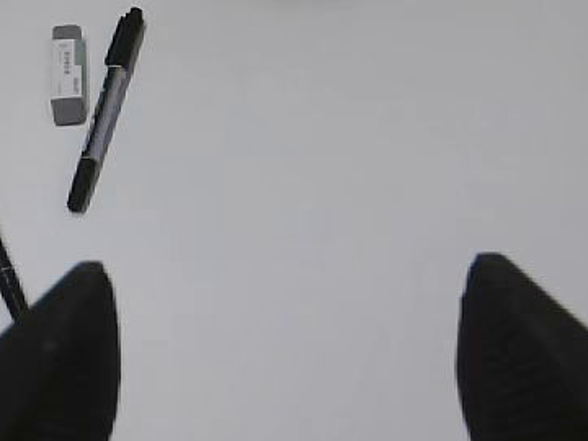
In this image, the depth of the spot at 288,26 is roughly 47.0 centimetres.
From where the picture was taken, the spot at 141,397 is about 34.3 centimetres away.
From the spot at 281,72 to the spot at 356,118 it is 5.2 centimetres.
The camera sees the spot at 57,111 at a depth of 41.5 centimetres.
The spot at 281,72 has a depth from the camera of 44.9 centimetres.
